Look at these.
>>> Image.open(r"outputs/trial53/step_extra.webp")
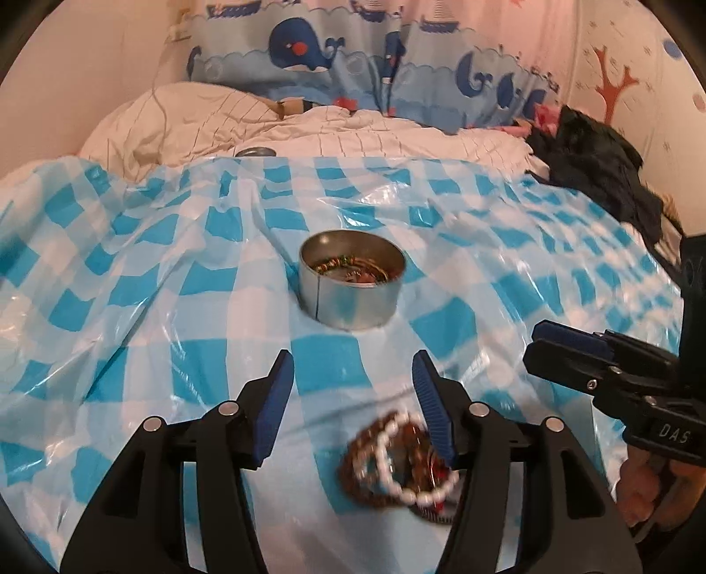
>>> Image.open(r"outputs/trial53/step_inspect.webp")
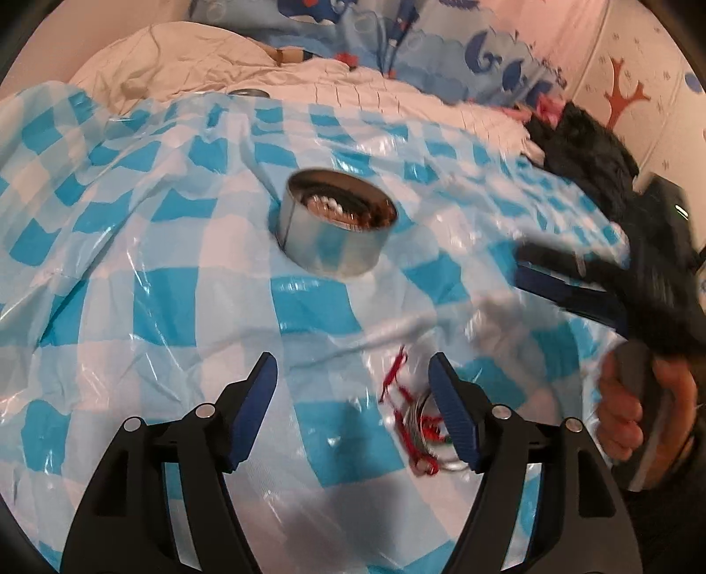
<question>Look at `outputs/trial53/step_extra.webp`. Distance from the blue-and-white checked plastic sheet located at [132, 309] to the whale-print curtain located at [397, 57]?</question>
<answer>42.8 inches</answer>
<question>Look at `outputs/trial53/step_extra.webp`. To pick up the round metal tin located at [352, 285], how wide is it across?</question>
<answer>3.5 inches</answer>
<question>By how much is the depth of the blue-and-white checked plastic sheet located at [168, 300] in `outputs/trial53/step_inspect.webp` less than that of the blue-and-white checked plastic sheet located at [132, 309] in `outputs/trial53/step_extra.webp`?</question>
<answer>1.4 inches</answer>
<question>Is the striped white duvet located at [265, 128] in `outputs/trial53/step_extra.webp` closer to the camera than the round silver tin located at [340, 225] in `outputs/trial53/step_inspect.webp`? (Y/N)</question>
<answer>N</answer>
